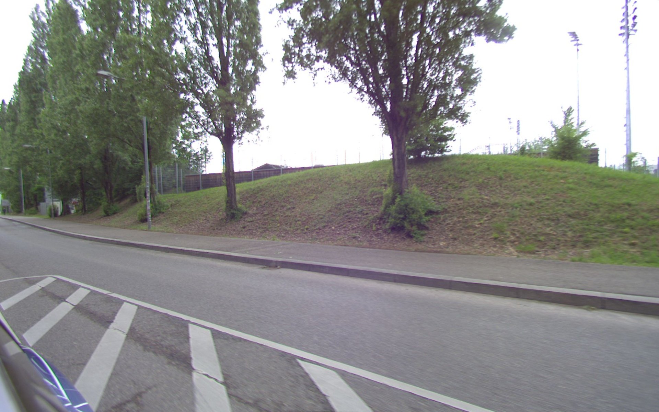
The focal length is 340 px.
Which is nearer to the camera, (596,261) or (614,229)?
(596,261)

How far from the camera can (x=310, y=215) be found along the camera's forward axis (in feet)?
50.2

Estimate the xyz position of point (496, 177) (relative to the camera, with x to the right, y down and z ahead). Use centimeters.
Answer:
(648, -101, 1290)

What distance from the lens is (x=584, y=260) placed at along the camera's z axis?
297 inches

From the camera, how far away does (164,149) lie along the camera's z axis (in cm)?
2300

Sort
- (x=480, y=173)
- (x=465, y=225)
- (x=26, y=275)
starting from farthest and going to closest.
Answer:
(x=480, y=173), (x=465, y=225), (x=26, y=275)

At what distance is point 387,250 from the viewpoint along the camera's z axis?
33.1 ft

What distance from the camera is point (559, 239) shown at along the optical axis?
9087 mm

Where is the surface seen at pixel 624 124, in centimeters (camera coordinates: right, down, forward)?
(3448, -903, 3935)

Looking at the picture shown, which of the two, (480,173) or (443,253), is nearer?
(443,253)

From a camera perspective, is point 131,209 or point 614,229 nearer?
point 614,229

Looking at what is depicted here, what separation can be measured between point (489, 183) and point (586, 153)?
551 cm

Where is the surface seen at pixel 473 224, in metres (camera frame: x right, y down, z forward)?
(4.70, 0.59, 10.81)

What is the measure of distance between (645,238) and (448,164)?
7.84 m

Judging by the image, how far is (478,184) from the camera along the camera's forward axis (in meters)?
12.7

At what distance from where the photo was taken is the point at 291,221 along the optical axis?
15.4 meters

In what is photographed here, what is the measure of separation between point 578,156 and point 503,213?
714 centimetres

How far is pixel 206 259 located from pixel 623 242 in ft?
35.9

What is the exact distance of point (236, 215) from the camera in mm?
17744

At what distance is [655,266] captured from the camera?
6.88 meters

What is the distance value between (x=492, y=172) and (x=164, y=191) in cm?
3084

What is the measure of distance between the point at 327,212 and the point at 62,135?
2674 centimetres

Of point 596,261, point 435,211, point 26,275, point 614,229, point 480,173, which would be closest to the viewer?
point 596,261
